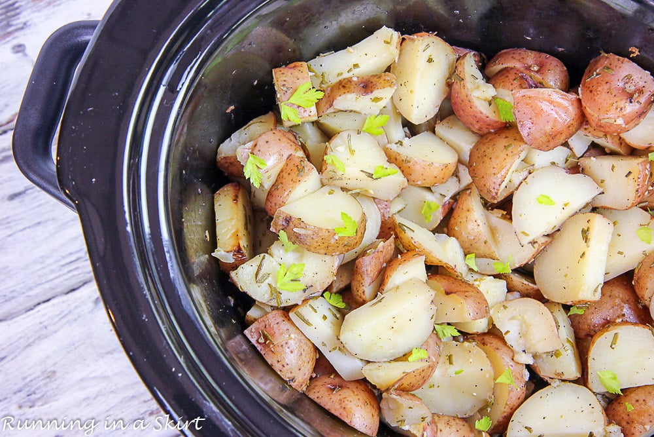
Q1. How wide is the halved potato at pixel (322, 221) where the fingers would close on it? (Unit: inches)
A1. 1.3

Q2. Work out how long the white potato flesh at pixel (390, 323) is. (Unit: inches)
A2. 2.0

Q3. What's your best estimate of how long the red potato at pixel (532, 67) is? (Unit: inches)
A3. 1.7

Q4. Along whichever side is longest, how long is the chopped parsley garnish at pixel (301, 100)? (Unit: inches)
A4. 0.9

Q5. Quick one: is the white potato flesh at pixel (390, 323) under 2 inches wide? Write 1 for yes and 0 for no.
A5. 1

Q6. In the actual world, the red potato at pixel (532, 67) is how far from the chopped parsley garnish at pixel (301, 100)? (Unit: inches)
A6. 5.1

